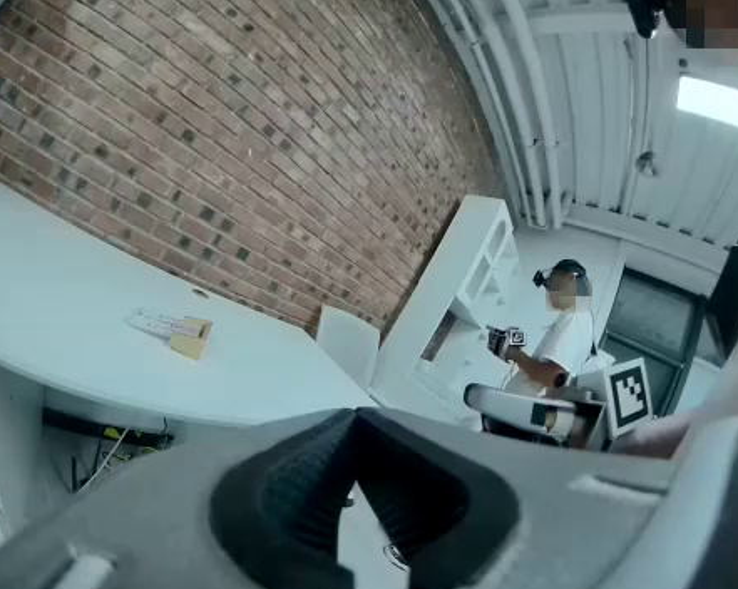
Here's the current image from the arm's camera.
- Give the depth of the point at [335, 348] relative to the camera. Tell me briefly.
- The depth of the point at [335, 348] is 116.7 cm.
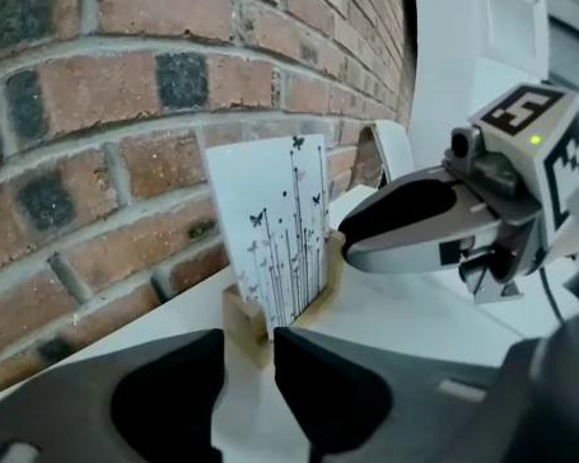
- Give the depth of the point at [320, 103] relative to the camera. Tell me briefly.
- The depth of the point at [320, 103] is 26.1 cm.
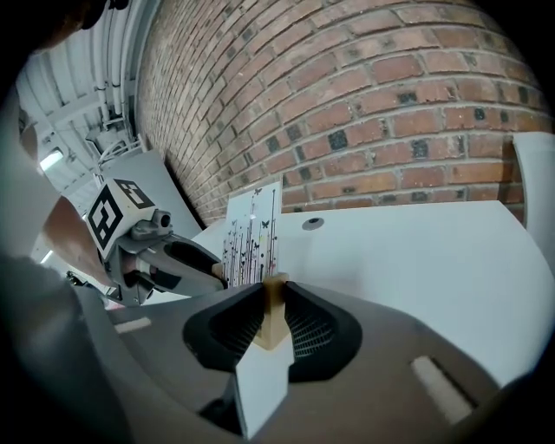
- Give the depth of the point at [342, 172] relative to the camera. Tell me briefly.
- The depth of the point at [342, 172] is 30.0 cm.
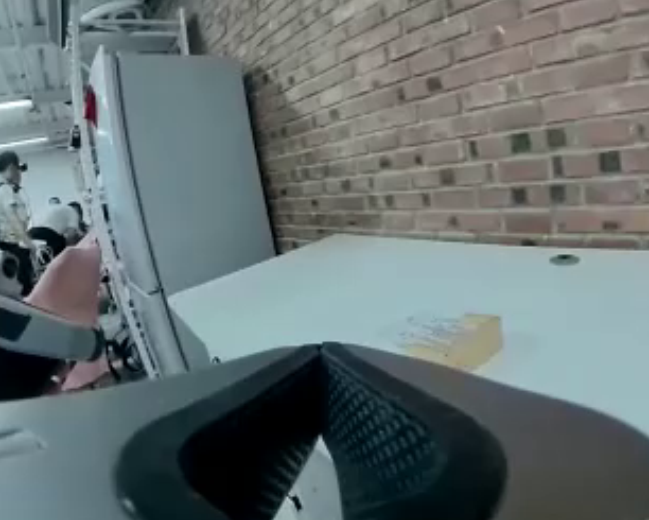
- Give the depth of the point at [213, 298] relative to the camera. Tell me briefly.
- The depth of the point at [213, 298] is 74.2 cm.
